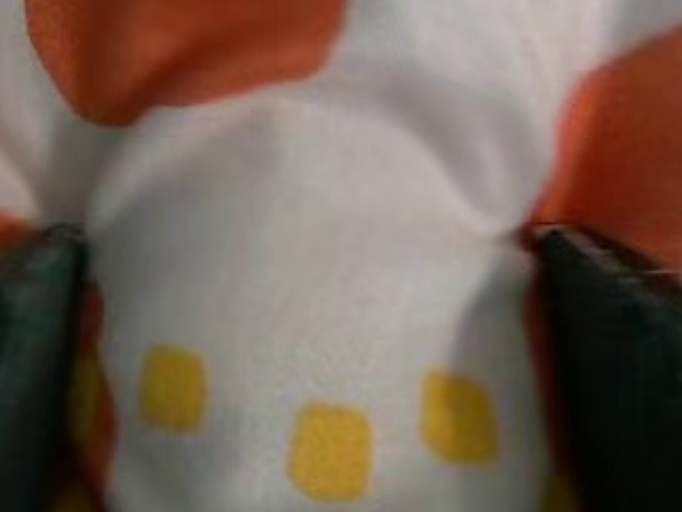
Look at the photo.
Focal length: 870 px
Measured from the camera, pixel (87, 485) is 9 centimetres away.
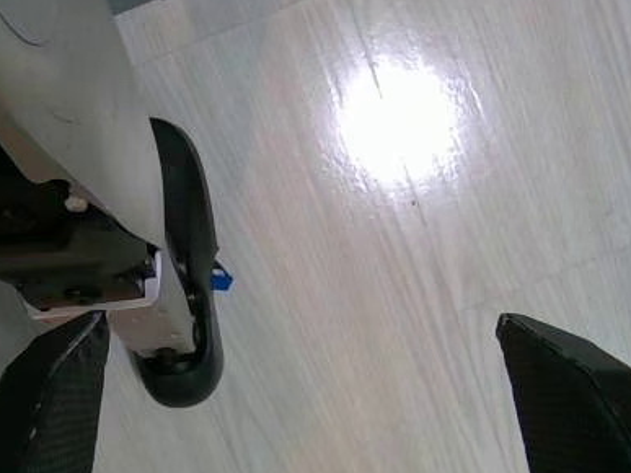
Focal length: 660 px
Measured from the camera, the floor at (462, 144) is 49 centimetres away.
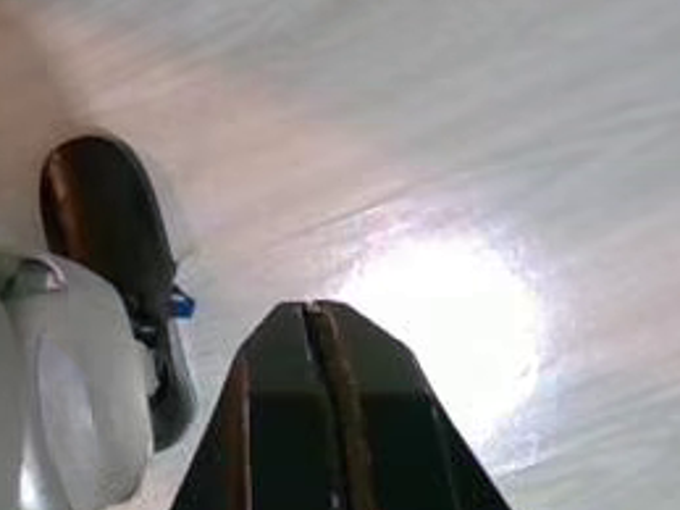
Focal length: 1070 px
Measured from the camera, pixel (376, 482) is 8 centimetres away.
